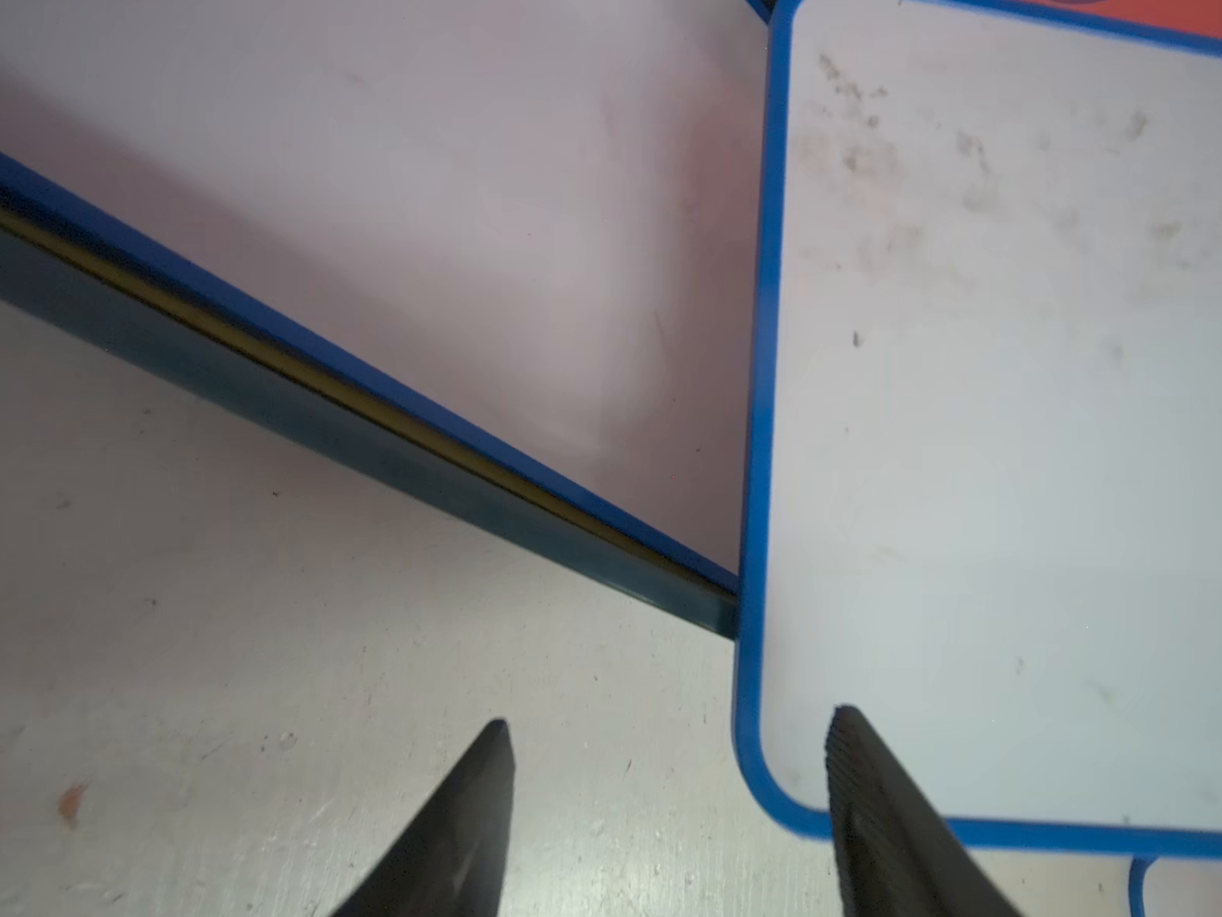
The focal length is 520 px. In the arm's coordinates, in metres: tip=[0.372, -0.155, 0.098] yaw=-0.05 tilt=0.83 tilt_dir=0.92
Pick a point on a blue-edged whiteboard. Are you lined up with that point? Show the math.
Blue-edged whiteboard: at (1070, 546)
Going straight down, the gripper lands at: (514, 670)
Gap right in the picture ≈ 0.099 m
Gap up in the picture ≈ 0.035 m
Picture right, in the arm's axes = (cos(yaw), sin(yaw)) = (cos(-0.05), sin(-0.05)) = (0.999, -0.050)
Picture up, in the arm's axes = (-sin(yaw), cos(yaw)) = (0.050, 0.999)
Move = gap right * picture right + gap up * picture up = 0.099 * (0.999, -0.050) + 0.035 * (0.050, 0.999) = (0.101, 0.030) m
Goal = tip + move = (0.372, -0.155) + (0.101, 0.030) = (0.473, -0.125) m
Length of the move = sqrt(0.101^2 + 0.030^2) = 0.105 m
Lined up (within 0.02 m)? 0.105 >= 0.02, so no
